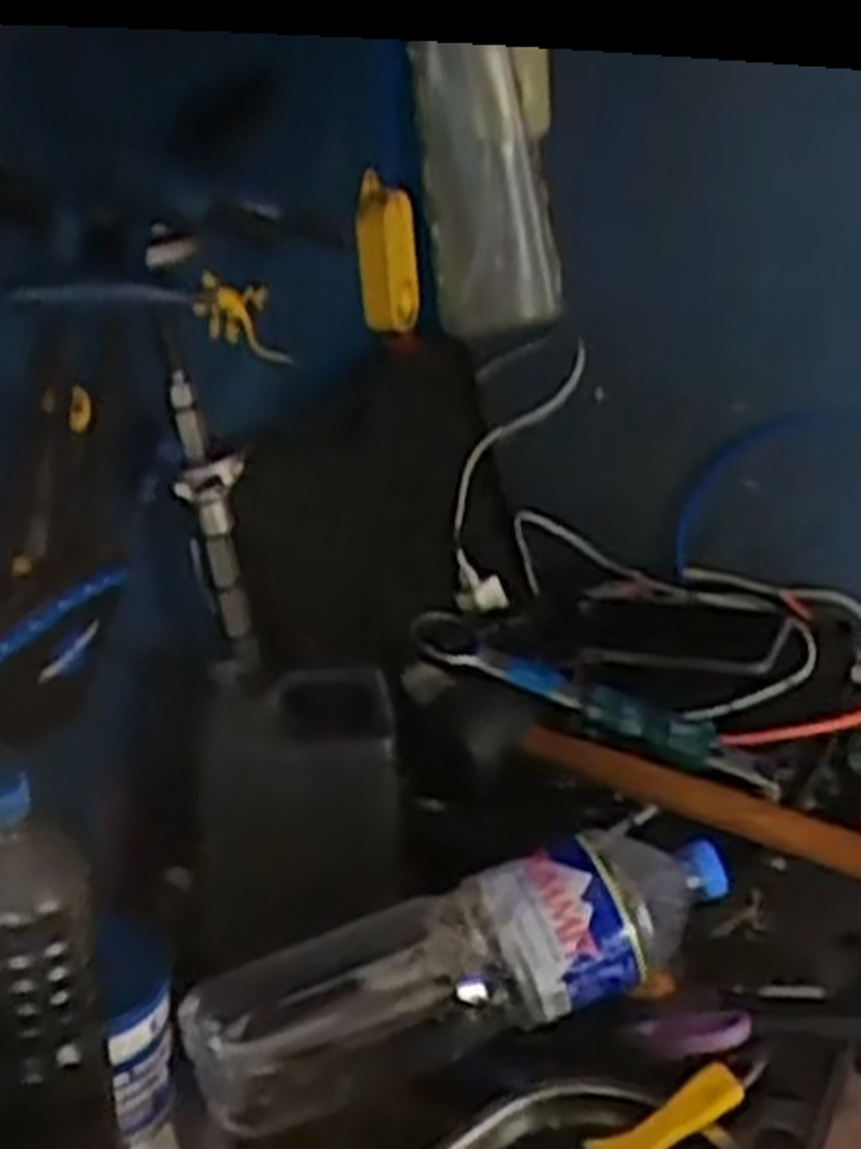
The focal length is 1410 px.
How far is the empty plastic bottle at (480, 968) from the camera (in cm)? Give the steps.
Edge pixels: (195, 1075), (719, 870)
Real span ≈ 31.3 cm
Span in pixels = √((719 − 195)² + (1075 − 870)²) = 563 px
Depth = focal length × real span ÷ span in pixels = 1410 × 31.3 ÷ 563 = 78.4 cm
